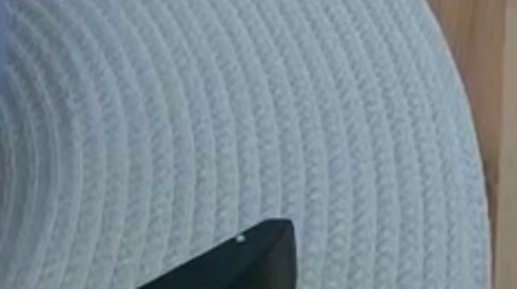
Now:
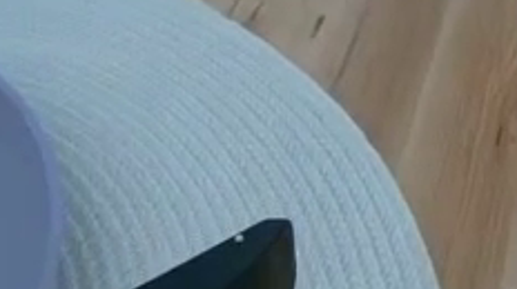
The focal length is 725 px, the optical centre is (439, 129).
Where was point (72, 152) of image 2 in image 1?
out of view
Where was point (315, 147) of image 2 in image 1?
out of view
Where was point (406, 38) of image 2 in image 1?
out of view
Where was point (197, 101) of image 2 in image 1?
out of view
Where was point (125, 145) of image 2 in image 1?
out of view
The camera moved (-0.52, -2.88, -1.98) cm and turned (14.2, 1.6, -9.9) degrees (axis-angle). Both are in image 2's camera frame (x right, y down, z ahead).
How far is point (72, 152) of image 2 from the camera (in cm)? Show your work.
In image 1: out of view, so can't triangulate
Depth ≈ 23.3 cm
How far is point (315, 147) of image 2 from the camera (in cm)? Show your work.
In image 1: out of view, so can't triangulate
Depth ≈ 25.2 cm
